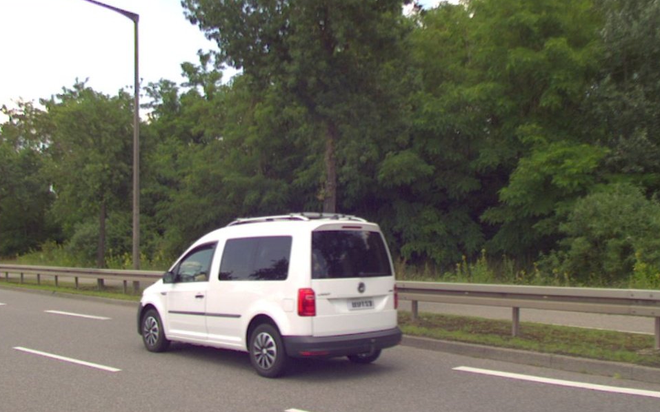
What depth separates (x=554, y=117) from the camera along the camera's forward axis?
69.0ft

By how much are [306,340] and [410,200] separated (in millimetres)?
17766

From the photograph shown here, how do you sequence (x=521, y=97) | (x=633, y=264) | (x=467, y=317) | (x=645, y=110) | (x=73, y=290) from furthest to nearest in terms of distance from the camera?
1. (x=73, y=290)
2. (x=521, y=97)
3. (x=645, y=110)
4. (x=633, y=264)
5. (x=467, y=317)

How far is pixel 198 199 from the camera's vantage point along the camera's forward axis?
31056mm

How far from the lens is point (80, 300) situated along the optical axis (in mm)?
20929

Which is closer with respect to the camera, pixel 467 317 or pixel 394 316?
pixel 394 316

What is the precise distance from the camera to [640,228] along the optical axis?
16282 mm

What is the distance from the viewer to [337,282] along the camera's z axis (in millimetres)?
7086

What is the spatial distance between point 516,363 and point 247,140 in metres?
16.4

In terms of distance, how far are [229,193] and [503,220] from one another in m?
9.63

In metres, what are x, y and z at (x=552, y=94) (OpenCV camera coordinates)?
(5.99, -2.93, 19.50)

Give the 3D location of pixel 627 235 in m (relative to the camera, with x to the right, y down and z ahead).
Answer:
(6.64, 0.67, 16.10)

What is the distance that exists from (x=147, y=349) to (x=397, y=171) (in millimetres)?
11328

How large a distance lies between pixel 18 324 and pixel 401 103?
30.5 ft

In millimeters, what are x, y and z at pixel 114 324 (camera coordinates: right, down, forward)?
(-4671, 2483, 14484)

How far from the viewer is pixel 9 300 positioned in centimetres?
2356

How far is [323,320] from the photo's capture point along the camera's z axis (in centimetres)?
711

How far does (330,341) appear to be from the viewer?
23.2 feet

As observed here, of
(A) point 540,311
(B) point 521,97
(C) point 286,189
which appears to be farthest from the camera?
(C) point 286,189

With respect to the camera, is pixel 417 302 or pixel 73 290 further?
pixel 73 290

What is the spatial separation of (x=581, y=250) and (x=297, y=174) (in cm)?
961

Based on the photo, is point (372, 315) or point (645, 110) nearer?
point (372, 315)

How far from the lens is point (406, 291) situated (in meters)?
6.80
